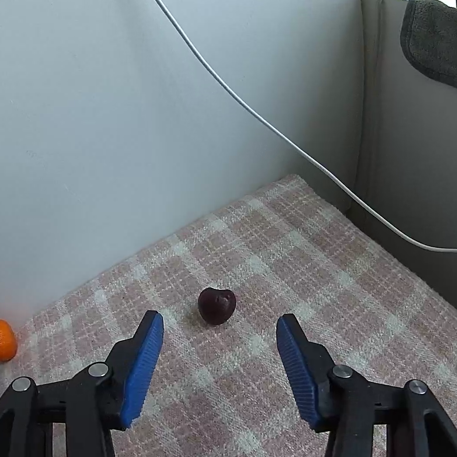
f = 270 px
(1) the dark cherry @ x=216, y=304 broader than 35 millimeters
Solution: no
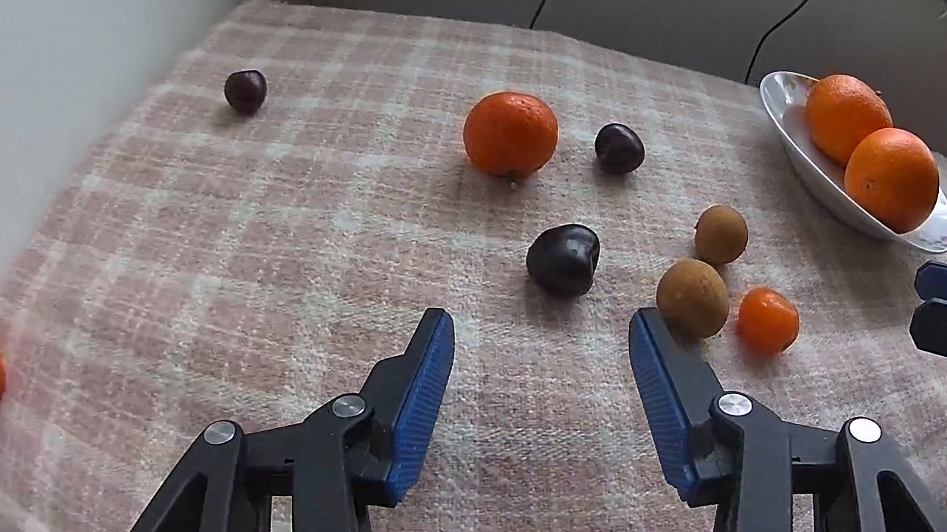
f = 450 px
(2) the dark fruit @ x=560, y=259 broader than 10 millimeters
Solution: yes
